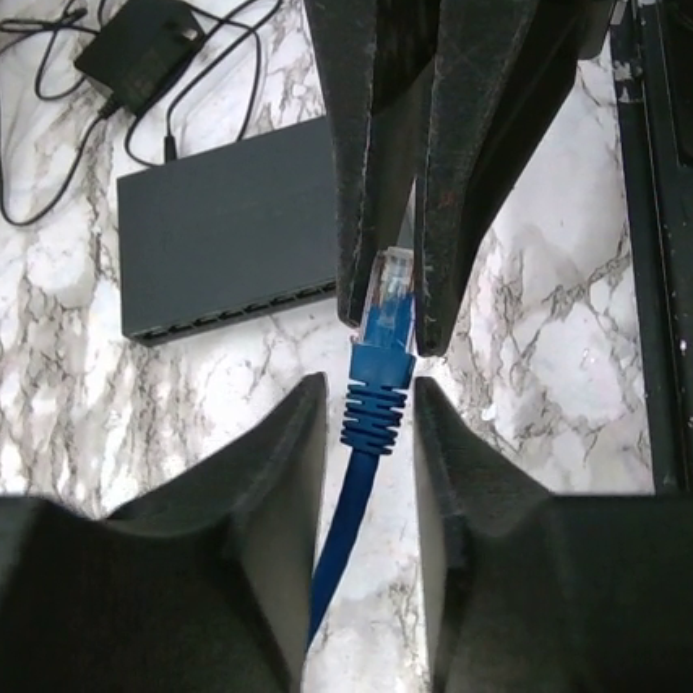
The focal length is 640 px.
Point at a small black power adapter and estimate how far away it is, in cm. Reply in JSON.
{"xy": [145, 47], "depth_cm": 39.1}
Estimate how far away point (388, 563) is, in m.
0.29
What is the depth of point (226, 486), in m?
0.08
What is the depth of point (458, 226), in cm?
12.4
